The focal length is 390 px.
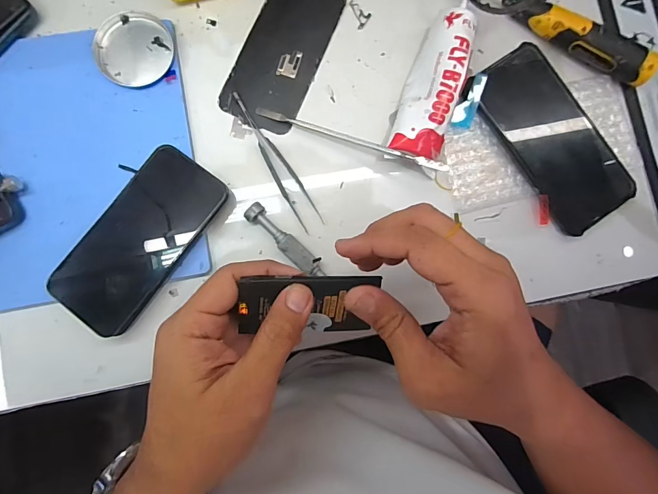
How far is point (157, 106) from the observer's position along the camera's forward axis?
0.320 metres

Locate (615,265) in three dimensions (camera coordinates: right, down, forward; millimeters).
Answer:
(250, 15, 341)

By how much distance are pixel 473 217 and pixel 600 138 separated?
0.132 meters

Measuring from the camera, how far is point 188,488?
0.690 ft

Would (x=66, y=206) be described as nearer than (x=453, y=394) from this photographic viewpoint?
No

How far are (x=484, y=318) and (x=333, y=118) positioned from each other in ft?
0.723

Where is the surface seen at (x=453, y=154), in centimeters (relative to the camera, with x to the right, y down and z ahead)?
(10.9, -8.2, 33.5)

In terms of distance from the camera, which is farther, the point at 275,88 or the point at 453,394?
the point at 275,88

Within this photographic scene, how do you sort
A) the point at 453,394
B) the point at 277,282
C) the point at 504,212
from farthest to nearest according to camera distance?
the point at 504,212, the point at 277,282, the point at 453,394

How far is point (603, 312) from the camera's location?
1134 millimetres

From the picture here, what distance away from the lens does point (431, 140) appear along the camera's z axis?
0.308 metres

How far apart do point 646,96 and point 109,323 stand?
1.655ft

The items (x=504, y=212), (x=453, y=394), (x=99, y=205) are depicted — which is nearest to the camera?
(x=453, y=394)

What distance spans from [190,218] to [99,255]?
0.242 feet

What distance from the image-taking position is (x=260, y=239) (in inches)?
12.91

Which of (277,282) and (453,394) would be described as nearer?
(453,394)

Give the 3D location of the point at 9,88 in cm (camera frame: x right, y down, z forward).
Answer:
(-26.4, -13.2, 30.9)

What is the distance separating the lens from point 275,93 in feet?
1.089

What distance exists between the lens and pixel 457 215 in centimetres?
33.3

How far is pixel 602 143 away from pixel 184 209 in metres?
0.361

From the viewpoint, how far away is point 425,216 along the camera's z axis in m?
0.228

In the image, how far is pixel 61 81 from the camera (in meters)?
0.313

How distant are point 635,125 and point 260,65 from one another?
1.148 ft
